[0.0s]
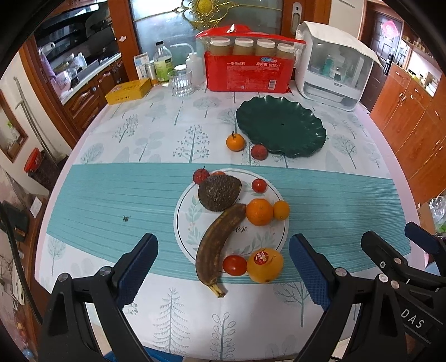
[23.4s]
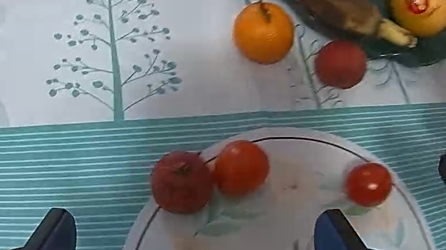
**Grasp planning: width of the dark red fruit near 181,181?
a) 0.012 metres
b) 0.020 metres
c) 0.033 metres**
c

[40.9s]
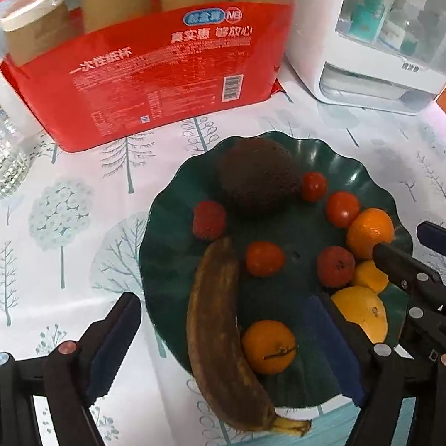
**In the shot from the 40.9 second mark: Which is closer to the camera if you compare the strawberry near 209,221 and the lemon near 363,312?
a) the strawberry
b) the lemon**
b

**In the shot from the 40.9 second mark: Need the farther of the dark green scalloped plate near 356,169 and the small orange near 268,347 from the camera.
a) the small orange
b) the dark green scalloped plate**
b

